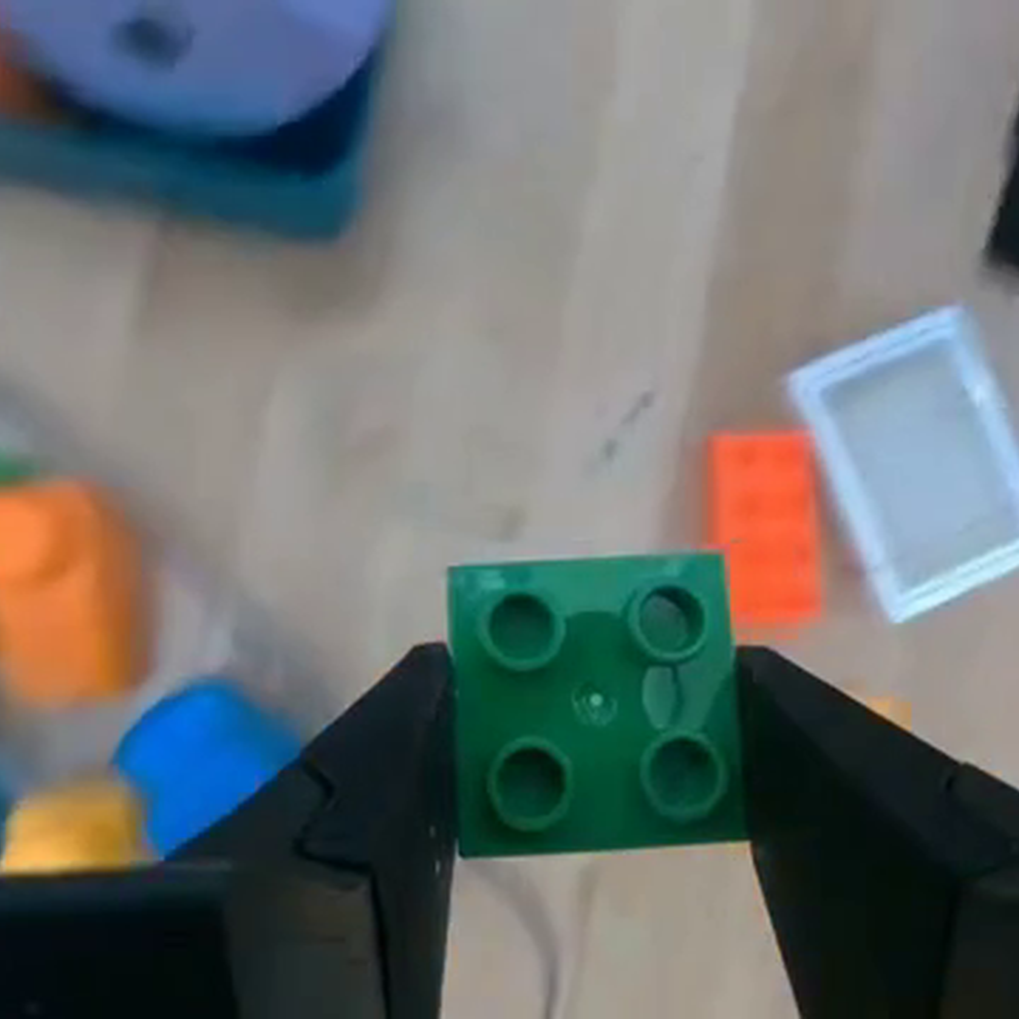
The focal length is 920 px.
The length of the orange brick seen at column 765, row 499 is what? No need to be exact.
6 cm
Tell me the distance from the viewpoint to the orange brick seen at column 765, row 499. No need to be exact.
29 cm
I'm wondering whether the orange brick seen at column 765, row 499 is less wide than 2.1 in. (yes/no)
yes
